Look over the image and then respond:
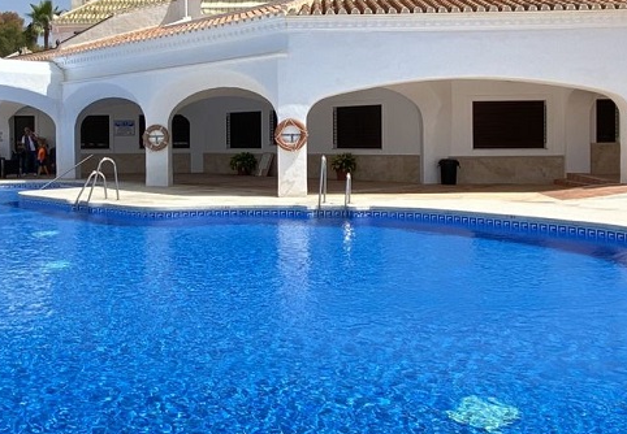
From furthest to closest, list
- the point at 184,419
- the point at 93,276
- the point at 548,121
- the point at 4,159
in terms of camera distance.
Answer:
the point at 4,159 > the point at 548,121 > the point at 93,276 > the point at 184,419

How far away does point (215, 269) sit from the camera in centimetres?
1058

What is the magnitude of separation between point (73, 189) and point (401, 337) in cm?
1558

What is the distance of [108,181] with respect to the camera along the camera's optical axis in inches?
953

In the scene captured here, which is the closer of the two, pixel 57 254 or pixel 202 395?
pixel 202 395

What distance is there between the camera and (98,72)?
74.2 ft

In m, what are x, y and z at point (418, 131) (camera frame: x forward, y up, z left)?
(21.66, 2.67, -3.23)

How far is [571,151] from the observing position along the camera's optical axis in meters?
21.0

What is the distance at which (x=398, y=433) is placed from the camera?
16.8 ft

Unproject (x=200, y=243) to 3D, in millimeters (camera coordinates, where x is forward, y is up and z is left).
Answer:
(12738, -465, 2053)

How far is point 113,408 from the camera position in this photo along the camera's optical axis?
217 inches

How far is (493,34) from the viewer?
55.6 ft

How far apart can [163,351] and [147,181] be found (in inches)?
594

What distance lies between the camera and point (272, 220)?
50.5 feet

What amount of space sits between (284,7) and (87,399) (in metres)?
13.4

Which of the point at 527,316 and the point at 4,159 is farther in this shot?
the point at 4,159

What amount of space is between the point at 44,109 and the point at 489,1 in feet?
50.5

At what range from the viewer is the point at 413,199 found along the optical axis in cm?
1671

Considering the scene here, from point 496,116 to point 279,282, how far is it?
1333 cm

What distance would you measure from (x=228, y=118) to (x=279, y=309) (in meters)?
18.4

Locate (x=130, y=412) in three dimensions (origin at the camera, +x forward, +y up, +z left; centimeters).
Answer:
(543, -147, 139)

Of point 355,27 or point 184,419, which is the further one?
point 355,27

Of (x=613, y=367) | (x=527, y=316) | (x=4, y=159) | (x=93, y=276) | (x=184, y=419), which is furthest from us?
(x=4, y=159)
